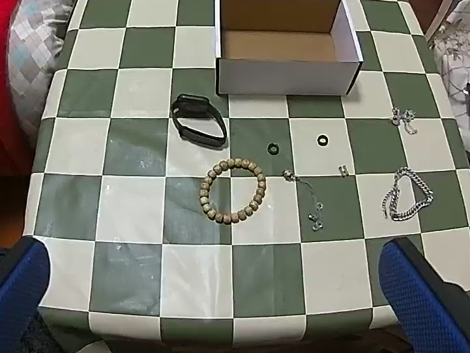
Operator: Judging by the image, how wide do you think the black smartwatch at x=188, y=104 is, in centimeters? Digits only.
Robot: 6.8
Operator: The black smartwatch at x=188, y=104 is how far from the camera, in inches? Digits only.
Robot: 19.2
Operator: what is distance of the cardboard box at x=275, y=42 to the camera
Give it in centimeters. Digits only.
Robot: 56.6
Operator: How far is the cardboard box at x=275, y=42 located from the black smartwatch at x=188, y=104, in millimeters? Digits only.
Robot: 171
